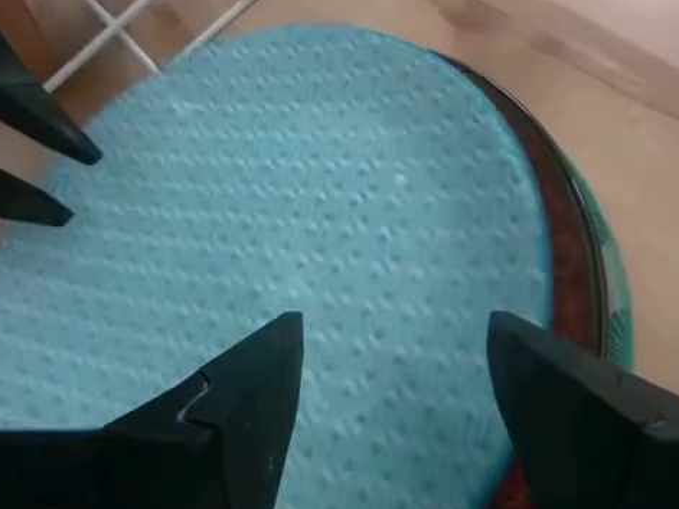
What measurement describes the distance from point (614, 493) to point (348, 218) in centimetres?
10.8

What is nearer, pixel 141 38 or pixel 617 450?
pixel 617 450

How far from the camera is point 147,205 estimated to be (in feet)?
0.601

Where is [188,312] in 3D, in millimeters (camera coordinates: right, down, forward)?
(-51, 20, 163)

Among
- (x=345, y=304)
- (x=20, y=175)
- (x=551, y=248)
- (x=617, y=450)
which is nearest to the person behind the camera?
(x=617, y=450)

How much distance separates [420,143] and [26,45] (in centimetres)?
25.1

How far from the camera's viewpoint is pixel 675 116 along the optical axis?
6.14 inches

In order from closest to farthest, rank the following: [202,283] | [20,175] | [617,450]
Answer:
[617,450] < [202,283] < [20,175]

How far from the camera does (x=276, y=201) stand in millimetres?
167

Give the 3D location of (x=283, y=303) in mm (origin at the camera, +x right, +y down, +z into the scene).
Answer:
(-18, 16, 153)

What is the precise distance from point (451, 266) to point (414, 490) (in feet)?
0.191

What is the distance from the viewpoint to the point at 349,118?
0.536 ft

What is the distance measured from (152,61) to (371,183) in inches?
8.79

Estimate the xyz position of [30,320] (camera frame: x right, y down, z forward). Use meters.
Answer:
(-0.119, 0.026, 0.187)

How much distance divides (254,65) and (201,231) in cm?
6.8

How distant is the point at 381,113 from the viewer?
0.157 meters

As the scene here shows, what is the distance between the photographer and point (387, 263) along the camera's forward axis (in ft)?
0.463

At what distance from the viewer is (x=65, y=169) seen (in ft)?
0.655

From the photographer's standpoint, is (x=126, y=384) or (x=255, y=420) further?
(x=126, y=384)

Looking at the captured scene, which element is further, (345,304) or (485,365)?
(345,304)

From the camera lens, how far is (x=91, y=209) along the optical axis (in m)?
0.190

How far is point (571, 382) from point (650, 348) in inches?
3.31

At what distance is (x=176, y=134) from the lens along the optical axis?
18.8cm
